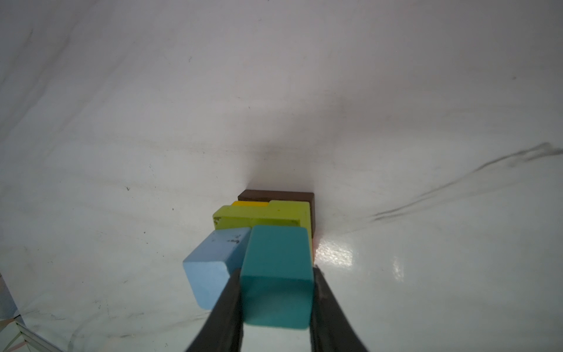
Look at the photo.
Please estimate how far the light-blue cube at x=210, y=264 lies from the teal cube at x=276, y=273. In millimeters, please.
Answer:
~40mm
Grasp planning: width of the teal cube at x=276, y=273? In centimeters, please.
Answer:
~2.9cm
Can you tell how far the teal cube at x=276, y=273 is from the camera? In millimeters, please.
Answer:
~79mm
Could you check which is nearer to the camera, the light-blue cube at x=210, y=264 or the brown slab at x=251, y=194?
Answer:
the light-blue cube
